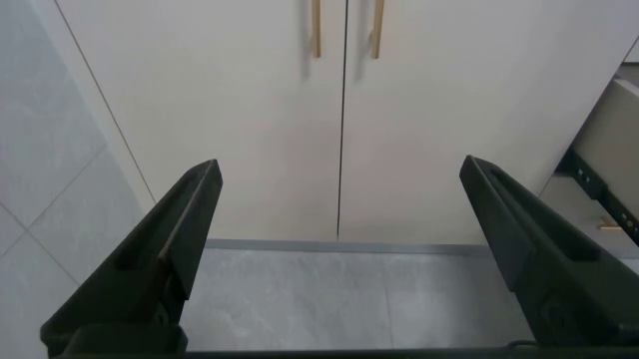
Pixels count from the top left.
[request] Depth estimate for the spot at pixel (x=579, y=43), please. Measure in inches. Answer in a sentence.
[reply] Along the camera's viewing axis, the spot at pixel (x=579, y=43) is 17.7 in out.
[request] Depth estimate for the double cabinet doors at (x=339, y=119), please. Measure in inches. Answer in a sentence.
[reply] Along the camera's viewing axis, the double cabinet doors at (x=339, y=119) is 21.7 in out.
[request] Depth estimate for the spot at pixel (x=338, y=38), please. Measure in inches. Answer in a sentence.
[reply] Along the camera's viewing axis, the spot at pixel (x=338, y=38) is 18.2 in out.
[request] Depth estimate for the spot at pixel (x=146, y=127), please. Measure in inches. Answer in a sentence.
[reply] Along the camera's viewing axis, the spot at pixel (x=146, y=127) is 22.6 in out.
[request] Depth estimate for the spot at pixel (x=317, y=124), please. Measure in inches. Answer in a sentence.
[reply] Along the camera's viewing axis, the spot at pixel (x=317, y=124) is 22.1 in out.
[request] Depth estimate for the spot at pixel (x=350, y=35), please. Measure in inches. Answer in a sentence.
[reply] Along the camera's viewing axis, the spot at pixel (x=350, y=35) is 18.1 in out.
